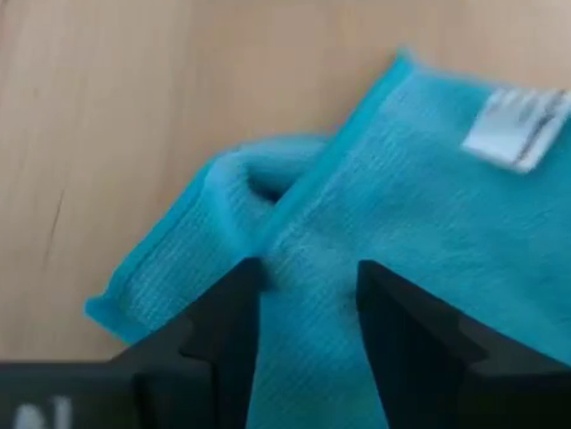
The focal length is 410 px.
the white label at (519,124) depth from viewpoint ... 132 mm.
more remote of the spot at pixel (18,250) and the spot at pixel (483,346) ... The spot at pixel (18,250).
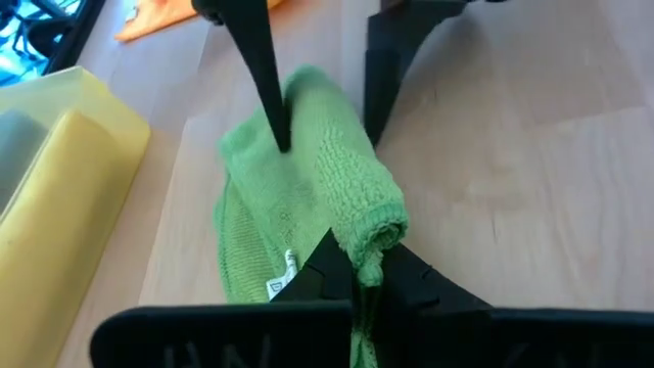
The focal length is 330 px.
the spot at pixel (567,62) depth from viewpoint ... 157 mm.
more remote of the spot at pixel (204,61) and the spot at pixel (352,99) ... The spot at pixel (204,61).
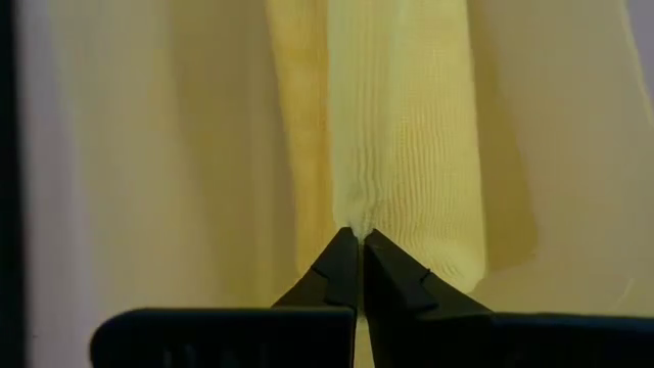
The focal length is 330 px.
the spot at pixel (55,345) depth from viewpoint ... 187 mm.
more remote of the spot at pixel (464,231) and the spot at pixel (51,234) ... The spot at pixel (51,234).
